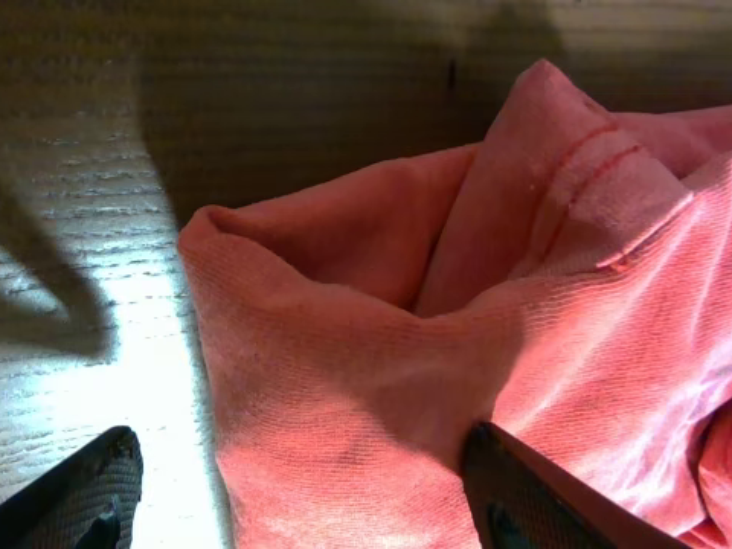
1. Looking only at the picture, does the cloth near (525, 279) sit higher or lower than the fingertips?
higher
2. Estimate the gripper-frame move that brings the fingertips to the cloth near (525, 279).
right by 0.041 metres / up by 0.032 metres / forward by 0.009 metres
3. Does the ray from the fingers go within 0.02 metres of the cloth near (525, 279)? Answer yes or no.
no
